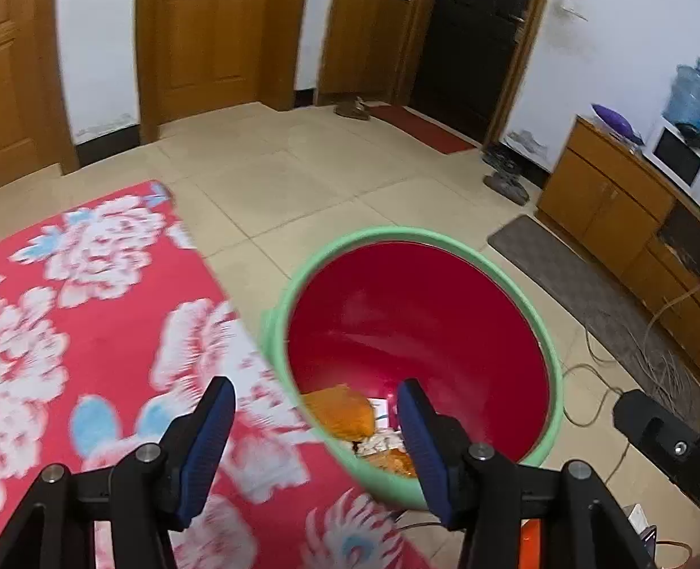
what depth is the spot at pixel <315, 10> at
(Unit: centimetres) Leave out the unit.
160.1
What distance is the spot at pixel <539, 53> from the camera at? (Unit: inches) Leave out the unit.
60.9
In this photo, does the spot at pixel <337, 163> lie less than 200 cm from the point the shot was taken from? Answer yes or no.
yes
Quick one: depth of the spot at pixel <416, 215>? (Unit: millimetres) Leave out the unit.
1382
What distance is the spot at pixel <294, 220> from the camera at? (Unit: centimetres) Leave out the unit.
121.4
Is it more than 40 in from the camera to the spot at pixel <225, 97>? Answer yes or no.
yes
